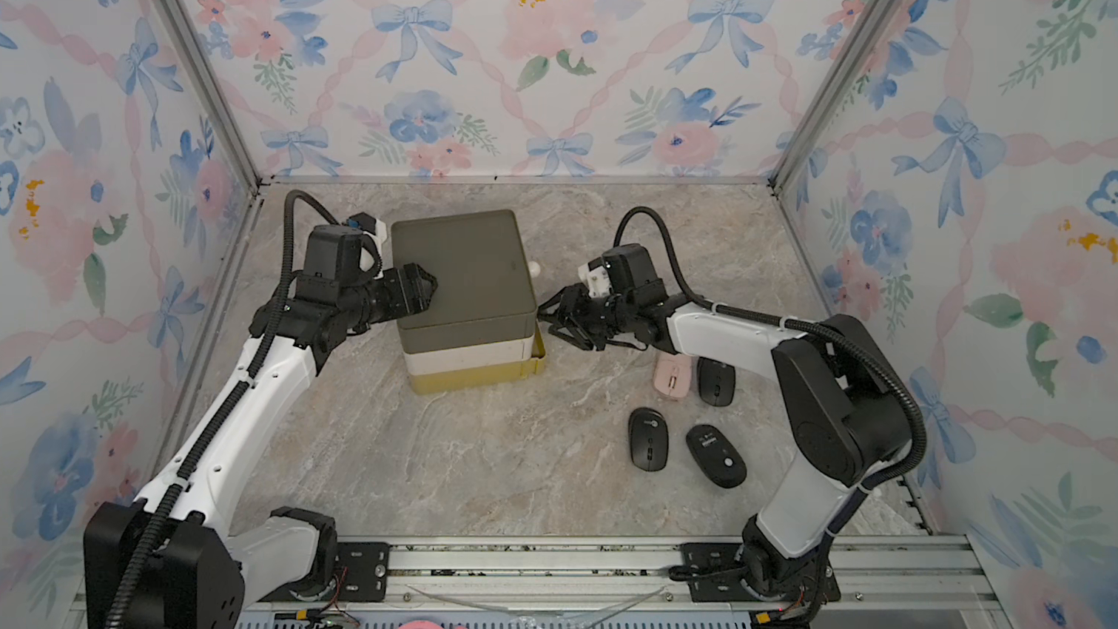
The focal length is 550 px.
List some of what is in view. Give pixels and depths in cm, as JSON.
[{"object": "three-drawer storage cabinet", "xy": [479, 324], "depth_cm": 77.3}, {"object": "aluminium base rail", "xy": [901, 574], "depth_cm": 77.6}]
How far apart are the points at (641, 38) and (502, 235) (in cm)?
47.4
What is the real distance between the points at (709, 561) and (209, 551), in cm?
66.8
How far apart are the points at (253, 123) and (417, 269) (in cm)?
63.6
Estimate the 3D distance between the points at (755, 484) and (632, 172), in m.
0.681
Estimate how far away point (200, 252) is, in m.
1.072
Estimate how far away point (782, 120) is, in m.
1.152
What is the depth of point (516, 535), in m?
0.796
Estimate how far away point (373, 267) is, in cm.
68.7
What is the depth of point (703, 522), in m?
0.806
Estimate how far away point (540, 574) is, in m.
0.771
